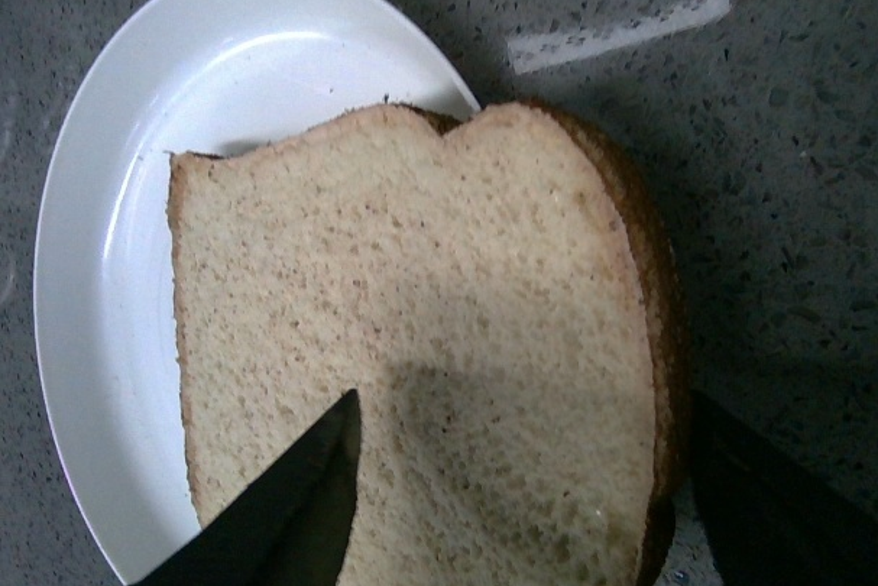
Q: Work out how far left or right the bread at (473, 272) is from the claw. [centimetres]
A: left by 0.6 cm
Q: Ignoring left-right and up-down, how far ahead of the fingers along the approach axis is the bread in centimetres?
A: 0.8 cm
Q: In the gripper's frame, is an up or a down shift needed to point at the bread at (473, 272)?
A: up
